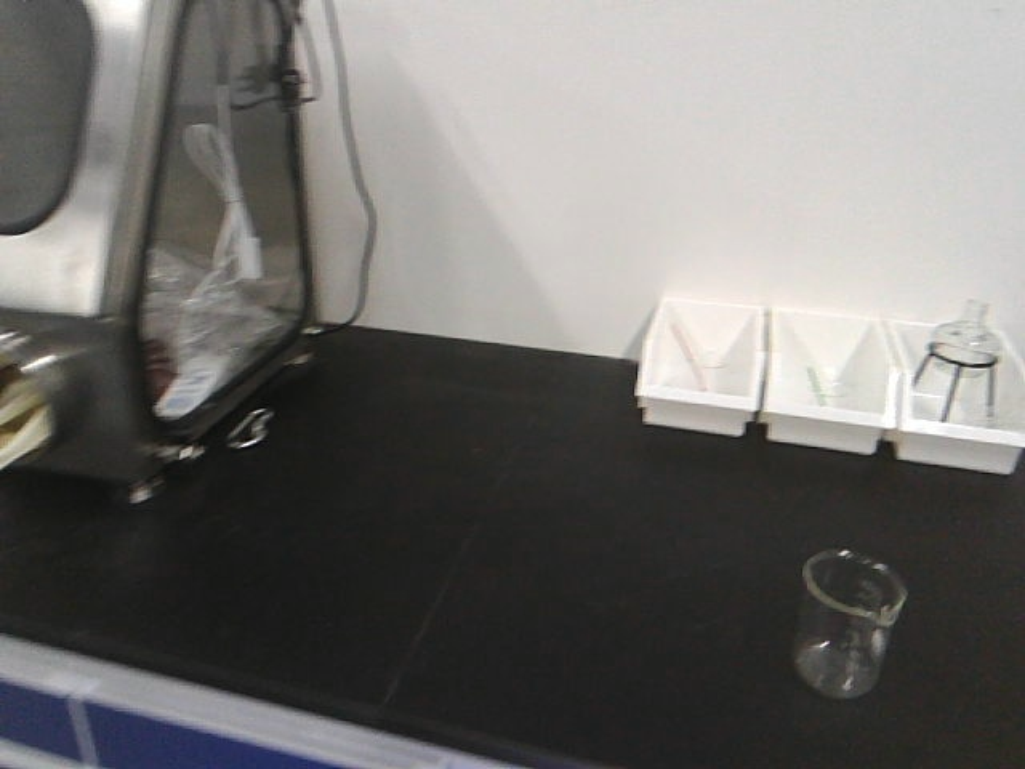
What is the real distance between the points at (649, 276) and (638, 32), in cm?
34.5
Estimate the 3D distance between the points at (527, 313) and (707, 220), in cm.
32.0
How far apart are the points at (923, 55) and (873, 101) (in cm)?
7.5
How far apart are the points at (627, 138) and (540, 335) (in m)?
0.342
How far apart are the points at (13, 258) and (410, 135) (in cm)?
61.0
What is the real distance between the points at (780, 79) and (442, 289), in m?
0.598
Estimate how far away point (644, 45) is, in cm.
109.3
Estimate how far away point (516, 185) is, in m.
1.215
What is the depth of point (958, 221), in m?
1.069
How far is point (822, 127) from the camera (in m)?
1.074
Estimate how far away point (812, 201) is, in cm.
111.8
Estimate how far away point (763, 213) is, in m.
1.138
